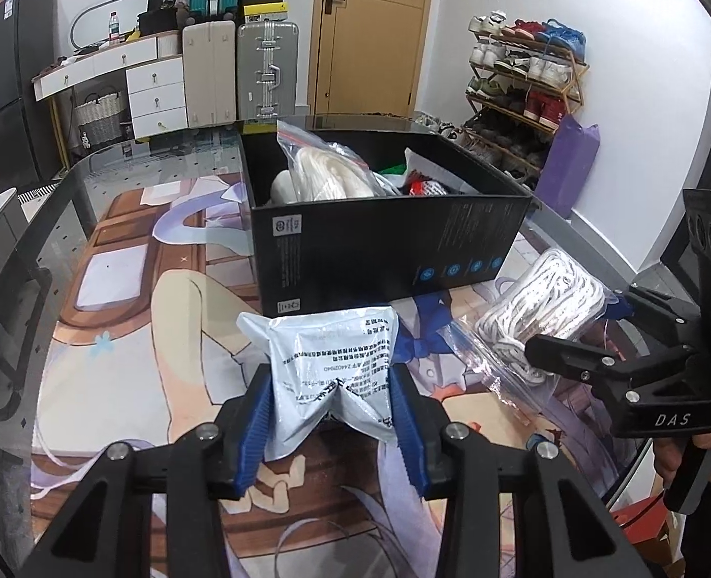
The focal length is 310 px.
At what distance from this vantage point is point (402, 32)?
184.8cm

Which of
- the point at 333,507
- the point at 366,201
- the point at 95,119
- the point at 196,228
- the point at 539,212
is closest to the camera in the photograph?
the point at 333,507

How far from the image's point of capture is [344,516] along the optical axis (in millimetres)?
104

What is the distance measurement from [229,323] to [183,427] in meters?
0.07

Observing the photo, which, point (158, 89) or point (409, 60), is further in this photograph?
point (409, 60)

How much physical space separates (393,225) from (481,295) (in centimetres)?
10.2

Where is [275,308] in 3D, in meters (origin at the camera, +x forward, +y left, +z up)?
(0.165, 0.043, -0.010)

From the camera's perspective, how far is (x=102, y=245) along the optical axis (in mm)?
202

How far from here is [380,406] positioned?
0.12m

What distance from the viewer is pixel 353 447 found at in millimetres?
129

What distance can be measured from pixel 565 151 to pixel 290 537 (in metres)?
1.56

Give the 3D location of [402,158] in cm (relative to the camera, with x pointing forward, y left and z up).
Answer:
(25.4, -4.2, 11.3)

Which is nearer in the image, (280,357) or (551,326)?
(280,357)

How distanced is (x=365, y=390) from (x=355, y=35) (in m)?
2.55

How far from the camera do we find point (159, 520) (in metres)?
0.09

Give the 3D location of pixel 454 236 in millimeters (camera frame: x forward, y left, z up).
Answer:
(177, -59, 31)

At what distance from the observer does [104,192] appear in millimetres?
384

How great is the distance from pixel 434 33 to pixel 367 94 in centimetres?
82.7

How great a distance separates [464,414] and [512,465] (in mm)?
82

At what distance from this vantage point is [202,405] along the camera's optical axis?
13.1cm

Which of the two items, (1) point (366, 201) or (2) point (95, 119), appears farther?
(2) point (95, 119)

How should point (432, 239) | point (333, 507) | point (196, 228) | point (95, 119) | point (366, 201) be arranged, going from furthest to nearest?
1. point (95, 119)
2. point (196, 228)
3. point (432, 239)
4. point (366, 201)
5. point (333, 507)

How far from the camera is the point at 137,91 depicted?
116.4cm
